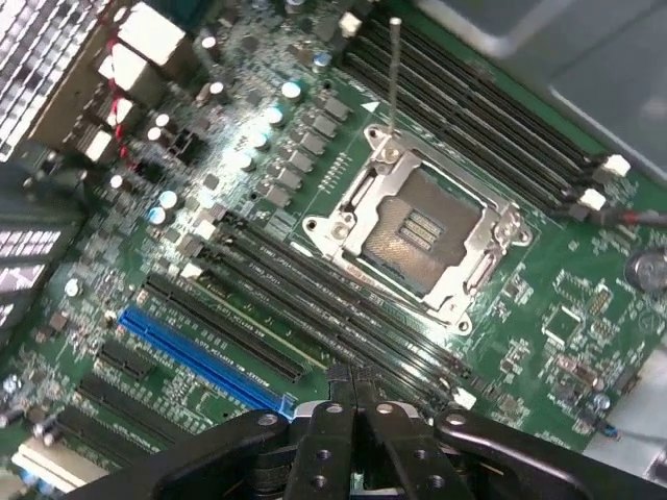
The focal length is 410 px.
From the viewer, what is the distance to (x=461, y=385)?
0.21 meters

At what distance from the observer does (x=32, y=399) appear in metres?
0.21

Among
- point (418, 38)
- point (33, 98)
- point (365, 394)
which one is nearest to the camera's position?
point (365, 394)

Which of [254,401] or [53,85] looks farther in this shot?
[254,401]

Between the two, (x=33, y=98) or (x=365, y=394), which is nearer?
(x=365, y=394)

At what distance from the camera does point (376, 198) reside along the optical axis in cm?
20.4

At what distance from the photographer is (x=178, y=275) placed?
0.21 m

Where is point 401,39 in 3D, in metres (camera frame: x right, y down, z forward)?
(0.035, -0.109, 0.206)

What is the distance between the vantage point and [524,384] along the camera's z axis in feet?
0.71

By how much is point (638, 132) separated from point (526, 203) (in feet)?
0.19

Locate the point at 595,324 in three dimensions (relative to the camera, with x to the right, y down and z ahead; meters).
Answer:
(0.141, 0.037, 0.218)

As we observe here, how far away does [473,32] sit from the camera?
20.3cm

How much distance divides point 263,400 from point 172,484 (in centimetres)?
12.9

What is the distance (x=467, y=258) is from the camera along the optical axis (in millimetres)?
208

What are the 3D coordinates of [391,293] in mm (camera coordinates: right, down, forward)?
(30, 20, 212)

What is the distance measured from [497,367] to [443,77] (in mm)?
153

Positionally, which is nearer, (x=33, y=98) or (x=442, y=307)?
(x=33, y=98)

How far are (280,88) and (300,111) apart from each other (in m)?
0.01

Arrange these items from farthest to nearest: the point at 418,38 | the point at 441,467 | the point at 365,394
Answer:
the point at 418,38, the point at 365,394, the point at 441,467

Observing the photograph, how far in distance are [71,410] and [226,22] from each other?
8.27 inches

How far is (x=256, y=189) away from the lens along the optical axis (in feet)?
0.68

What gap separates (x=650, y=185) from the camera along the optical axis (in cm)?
21.6

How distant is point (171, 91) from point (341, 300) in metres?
0.14
